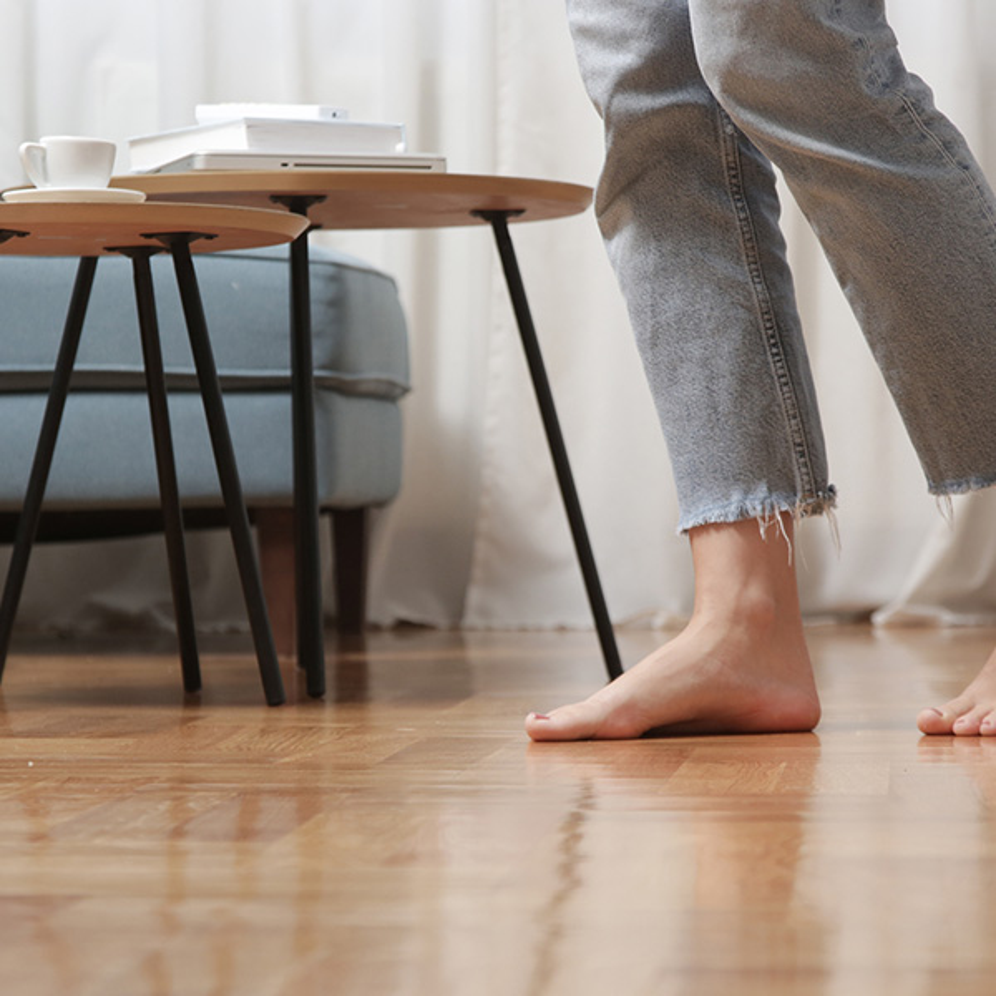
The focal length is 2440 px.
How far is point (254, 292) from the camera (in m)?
2.957
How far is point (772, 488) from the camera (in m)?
2.081
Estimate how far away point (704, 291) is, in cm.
210.7
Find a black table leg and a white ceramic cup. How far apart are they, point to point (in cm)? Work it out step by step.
Black table leg: pixel (307, 460), depth ≈ 245.0 cm
White ceramic cup: pixel (68, 161), depth ≈ 225.0 cm
Difference in the image plane ≈ 34.1 cm
Depth difference = 245.0 - 225.0 = 20.0 cm
Total distance = sqrt(difference in the image plane^2 + depth difference^2) = sqrt(34.1^2 + 20.0^2) = 39.5 cm
